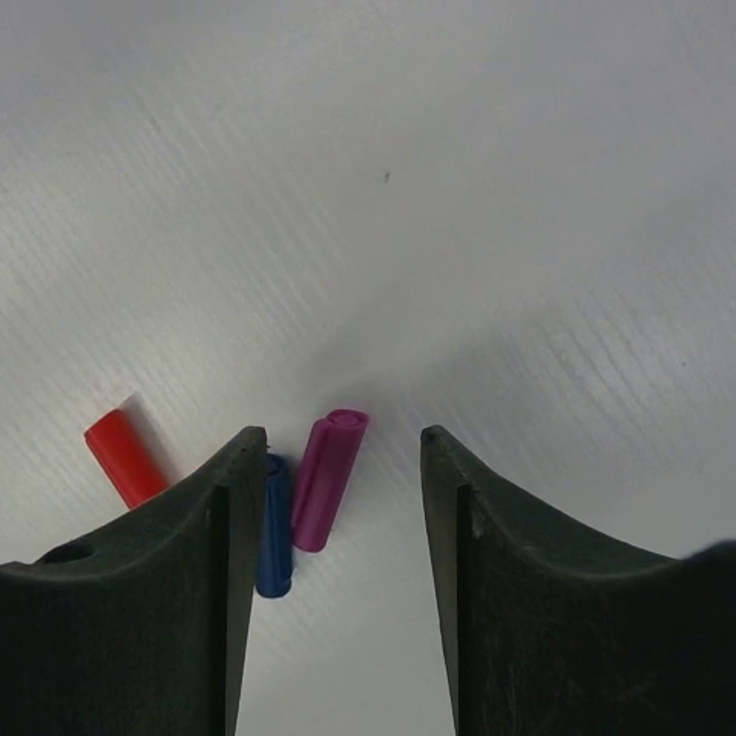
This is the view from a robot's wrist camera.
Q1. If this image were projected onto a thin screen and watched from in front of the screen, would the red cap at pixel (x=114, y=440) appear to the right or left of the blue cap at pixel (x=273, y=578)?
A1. left

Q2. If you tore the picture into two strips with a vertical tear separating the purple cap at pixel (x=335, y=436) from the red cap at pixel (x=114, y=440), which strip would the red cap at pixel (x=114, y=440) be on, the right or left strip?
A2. left

